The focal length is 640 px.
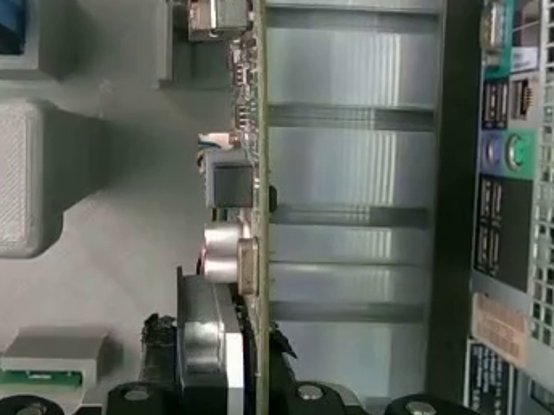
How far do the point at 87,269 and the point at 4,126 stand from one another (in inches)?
5.97

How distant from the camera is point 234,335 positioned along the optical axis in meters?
0.122

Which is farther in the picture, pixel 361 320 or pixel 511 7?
pixel 361 320

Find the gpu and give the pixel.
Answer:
(248, 164)

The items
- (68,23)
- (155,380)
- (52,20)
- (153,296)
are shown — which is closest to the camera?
(155,380)

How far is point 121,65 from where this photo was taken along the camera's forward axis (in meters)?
0.240

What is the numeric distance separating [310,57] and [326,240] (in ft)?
0.245

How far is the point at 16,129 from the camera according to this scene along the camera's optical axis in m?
0.104

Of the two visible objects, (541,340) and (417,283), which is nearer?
(541,340)

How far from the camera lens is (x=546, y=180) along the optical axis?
0.210 metres

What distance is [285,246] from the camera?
264 millimetres

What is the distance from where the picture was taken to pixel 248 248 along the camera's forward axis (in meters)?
0.132

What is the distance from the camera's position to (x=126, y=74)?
0.791ft

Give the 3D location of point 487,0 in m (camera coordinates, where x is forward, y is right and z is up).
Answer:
(0.242, 0.077, 0.077)

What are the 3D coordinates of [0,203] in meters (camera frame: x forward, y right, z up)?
(0.105, -0.048, 0.000)

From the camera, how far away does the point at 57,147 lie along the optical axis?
0.115 m

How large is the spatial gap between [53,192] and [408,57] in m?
0.185

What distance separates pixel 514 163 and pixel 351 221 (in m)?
0.066
